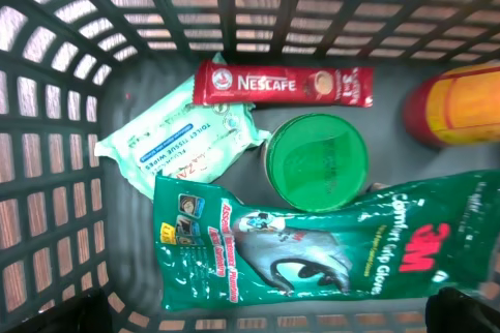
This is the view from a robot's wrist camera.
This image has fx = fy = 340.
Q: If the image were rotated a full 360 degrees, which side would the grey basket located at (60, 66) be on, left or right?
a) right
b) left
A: b) left
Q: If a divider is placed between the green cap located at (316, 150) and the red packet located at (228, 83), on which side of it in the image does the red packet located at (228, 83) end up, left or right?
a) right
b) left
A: b) left
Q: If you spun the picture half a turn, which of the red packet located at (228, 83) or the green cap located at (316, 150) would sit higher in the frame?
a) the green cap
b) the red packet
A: a) the green cap
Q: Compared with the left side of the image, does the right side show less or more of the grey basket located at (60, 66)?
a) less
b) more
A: a) less
